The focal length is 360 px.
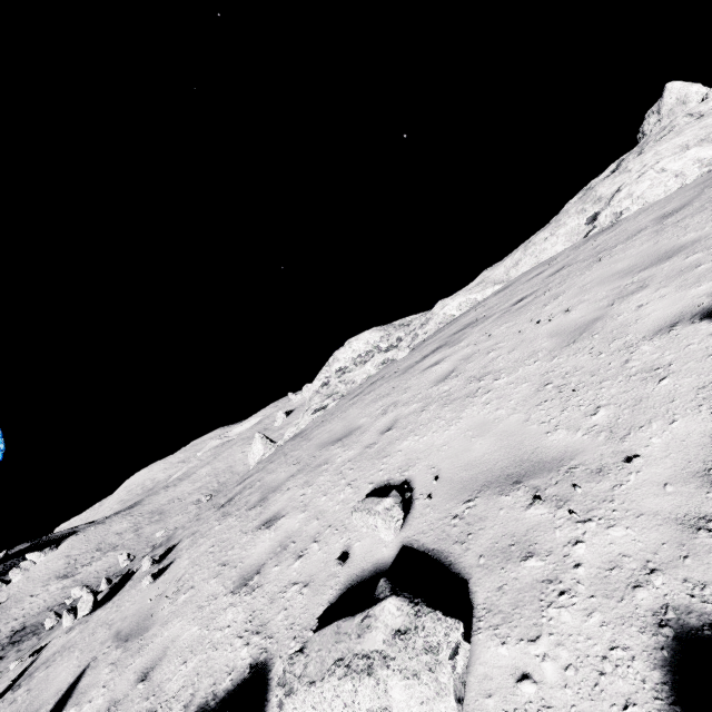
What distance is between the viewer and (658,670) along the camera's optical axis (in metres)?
1.63

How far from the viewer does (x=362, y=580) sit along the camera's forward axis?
10.7 feet

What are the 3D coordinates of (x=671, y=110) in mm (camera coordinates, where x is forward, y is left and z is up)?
(17578, -15573, 12112)

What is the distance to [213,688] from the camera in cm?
326

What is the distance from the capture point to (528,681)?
189cm

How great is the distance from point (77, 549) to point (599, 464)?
82001mm

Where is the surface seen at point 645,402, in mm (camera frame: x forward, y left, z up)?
(2996, -2439, -389)

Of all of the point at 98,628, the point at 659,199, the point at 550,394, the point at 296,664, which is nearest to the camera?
the point at 296,664

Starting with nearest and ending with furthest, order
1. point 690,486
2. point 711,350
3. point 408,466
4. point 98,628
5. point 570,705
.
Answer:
point 570,705, point 690,486, point 711,350, point 408,466, point 98,628

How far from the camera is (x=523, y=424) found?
376 cm

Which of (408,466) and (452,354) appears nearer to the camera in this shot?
(408,466)

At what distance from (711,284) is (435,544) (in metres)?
4.01

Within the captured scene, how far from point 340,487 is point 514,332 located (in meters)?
3.84

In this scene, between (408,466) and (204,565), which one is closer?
(408,466)

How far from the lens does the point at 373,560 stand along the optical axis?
338 centimetres

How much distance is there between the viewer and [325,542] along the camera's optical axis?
4.11 meters

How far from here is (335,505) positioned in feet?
15.5

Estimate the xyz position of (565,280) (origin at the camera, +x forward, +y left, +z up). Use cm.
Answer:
(686, -404, 145)

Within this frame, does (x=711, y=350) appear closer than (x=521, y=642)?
No

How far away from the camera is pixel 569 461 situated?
2.96m

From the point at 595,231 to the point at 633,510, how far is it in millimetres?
9621

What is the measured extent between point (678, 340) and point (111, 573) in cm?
5705

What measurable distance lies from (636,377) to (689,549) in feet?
5.88
